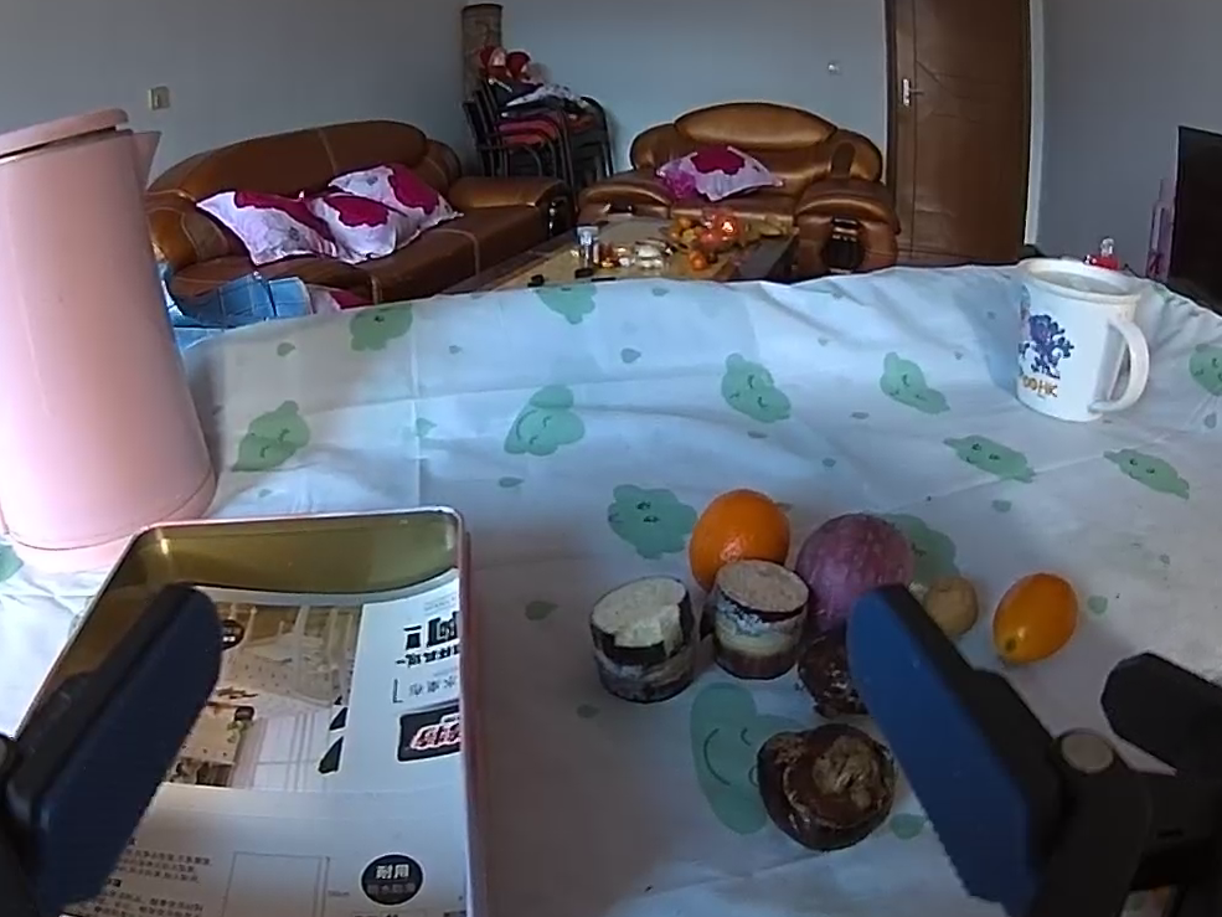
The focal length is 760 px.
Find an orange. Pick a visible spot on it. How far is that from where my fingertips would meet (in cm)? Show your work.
Where the fingertips would meet: at (530, 572), depth ~ 13.1 cm
Orange: at (742, 525), depth ~ 29.9 cm
Forward = object depth - fingertip depth = 29.9 - 13.1 = 16.8 cm
Right of the fingertips ~ 8.6 cm
Down from the fingertips ~ 2.7 cm
Straight-line distance = sqrt(forward**2 + right**2 + down**2) = sqrt(16.8**2 + 8.6**2 + 2.7**2) = 19.1 cm
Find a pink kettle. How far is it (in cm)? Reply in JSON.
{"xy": [81, 442], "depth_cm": 33.5}
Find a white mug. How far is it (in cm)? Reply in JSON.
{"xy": [1081, 335], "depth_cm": 40.6}
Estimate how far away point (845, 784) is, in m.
0.187
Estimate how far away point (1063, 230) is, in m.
3.290
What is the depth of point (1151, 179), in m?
2.282
